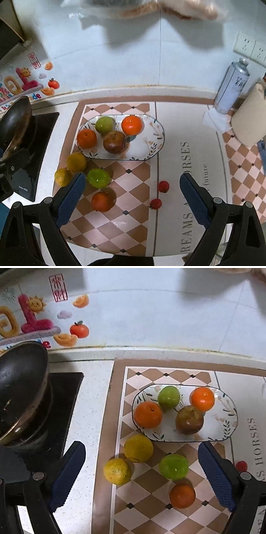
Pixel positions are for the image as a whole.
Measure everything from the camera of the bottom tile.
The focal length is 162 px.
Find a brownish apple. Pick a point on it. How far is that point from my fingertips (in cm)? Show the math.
Where the fingertips would meet: at (140, 439), depth: about 13.1 cm
Brownish apple: at (189, 419), depth: about 33.1 cm
Forward = object depth - fingertip depth = 33.1 - 13.1 = 20.0 cm
Right of the fingertips: about 10.5 cm
Down from the fingertips: about 1.3 cm
Distance = sqrt(forward^2 + right^2 + down^2) = sqrt(20.0^2 + 10.5^2 + 1.3^2) = 22.6 cm
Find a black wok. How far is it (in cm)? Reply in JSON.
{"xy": [8, 392], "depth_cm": 36.4}
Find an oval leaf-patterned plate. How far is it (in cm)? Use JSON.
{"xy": [225, 427], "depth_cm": 37.0}
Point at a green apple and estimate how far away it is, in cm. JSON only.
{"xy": [168, 397], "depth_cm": 37.2}
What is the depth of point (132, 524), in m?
0.262
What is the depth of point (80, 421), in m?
0.396
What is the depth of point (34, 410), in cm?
27.4
